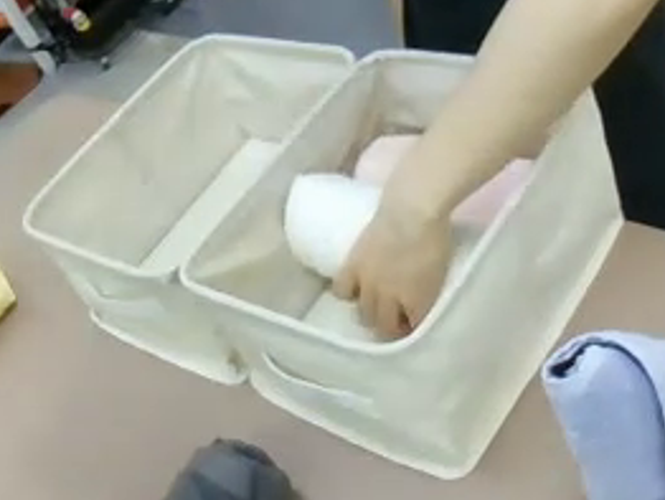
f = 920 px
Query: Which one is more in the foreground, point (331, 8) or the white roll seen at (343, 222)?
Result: the white roll seen at (343, 222)
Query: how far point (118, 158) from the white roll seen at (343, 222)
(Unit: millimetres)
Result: 292 mm
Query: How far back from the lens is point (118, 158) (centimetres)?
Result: 87 cm
